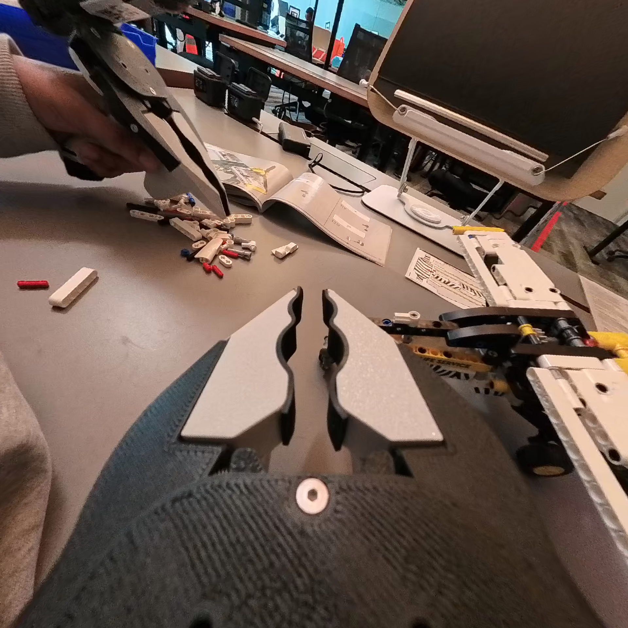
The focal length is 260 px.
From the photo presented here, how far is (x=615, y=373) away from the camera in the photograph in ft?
0.46

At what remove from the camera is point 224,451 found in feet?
0.20

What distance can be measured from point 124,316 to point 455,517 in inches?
8.73

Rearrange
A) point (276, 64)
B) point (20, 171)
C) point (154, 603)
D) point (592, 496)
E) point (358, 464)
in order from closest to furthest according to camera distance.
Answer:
point (154, 603), point (592, 496), point (358, 464), point (20, 171), point (276, 64)

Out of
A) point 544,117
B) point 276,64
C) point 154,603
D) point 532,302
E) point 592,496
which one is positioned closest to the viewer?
point 154,603

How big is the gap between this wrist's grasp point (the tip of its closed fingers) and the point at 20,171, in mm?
346

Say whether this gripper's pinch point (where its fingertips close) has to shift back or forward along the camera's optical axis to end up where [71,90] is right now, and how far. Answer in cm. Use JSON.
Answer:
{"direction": "forward", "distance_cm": 5.7}

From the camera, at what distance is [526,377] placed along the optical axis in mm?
155

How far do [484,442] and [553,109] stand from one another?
0.45m

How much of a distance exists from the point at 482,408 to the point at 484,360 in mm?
89

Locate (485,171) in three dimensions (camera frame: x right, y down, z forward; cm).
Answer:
(23.6, -19.6, 36.1)

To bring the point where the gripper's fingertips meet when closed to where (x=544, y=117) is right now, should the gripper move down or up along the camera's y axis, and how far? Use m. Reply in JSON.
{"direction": "up", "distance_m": 0.223}

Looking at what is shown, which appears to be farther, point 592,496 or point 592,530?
point 592,530

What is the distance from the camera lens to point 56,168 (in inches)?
11.35

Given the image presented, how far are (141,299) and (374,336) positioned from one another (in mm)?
192

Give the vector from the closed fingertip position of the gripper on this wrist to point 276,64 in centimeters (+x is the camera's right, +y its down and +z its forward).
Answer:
(-23.6, -154.5, 149.3)

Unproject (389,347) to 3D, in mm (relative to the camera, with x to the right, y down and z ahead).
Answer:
(26, 12, 92)

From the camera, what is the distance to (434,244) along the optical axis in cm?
44.0

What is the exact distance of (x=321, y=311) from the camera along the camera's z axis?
0.833ft

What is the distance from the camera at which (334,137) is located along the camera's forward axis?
1.93 m

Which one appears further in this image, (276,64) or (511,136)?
(276,64)

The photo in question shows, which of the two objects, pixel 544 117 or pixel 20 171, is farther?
pixel 544 117

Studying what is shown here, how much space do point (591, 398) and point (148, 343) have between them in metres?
0.26

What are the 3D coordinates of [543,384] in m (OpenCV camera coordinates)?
(0.120, 0.037, 0.138)

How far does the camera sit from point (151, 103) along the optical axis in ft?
0.78

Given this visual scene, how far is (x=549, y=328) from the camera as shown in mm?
179

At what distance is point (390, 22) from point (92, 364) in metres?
7.04
